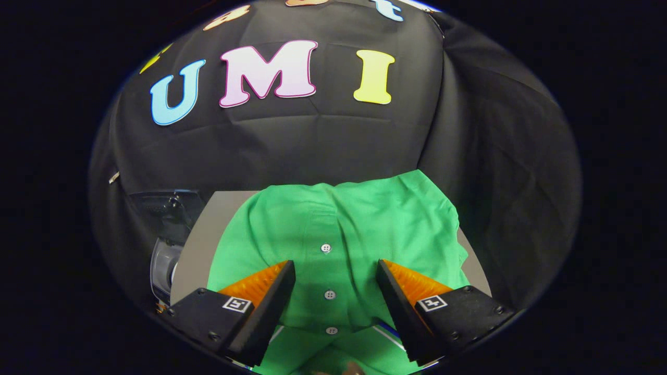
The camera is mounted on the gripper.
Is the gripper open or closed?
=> The gripper is open, with a gap between its two jaws.
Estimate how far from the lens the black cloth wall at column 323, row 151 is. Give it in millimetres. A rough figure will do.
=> Approximately 648 mm.
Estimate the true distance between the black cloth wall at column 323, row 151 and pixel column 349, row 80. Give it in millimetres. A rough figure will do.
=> Approximately 333 mm.
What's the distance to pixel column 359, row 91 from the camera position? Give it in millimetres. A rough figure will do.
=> Approximately 510 mm.
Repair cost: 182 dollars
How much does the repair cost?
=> 182 dollars
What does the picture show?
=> A two-jawed gripper is held over a green buttoned garment on a grey surface, with colourful letters on a black cloth behind it.
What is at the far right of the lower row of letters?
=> A yellow letter I
